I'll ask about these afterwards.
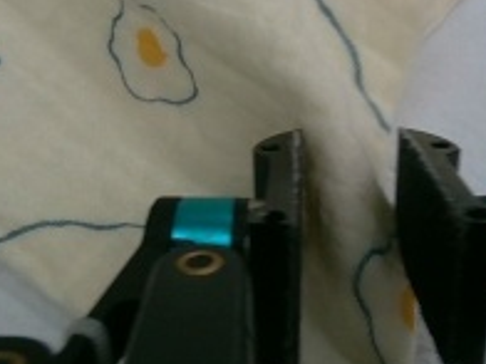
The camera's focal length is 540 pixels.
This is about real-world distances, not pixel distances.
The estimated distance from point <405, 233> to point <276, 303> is 2.9 centimetres.
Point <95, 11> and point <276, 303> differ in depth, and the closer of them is point <276, 303>.
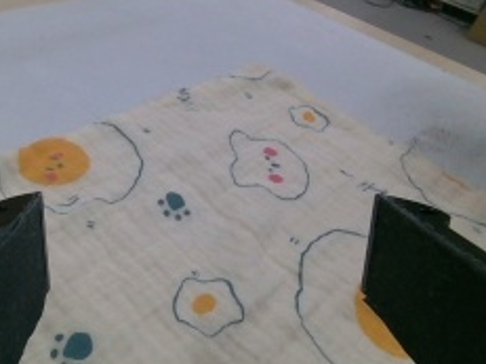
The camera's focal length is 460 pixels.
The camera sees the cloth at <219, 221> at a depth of 22.2 centimetres.
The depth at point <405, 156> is 31.9 centimetres.
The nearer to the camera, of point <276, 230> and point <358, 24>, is point <276, 230>.
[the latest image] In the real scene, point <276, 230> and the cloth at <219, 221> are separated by 2.8 centimetres, point to point.
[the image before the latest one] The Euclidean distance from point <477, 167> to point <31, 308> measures 9.8 centimetres.
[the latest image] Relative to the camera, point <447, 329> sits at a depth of 8.0 centimetres.
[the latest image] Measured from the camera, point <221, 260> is 20.4 centimetres away.
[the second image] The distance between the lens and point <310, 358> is 17.9 centimetres.
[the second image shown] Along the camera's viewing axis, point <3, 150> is 21.6 centimetres out.
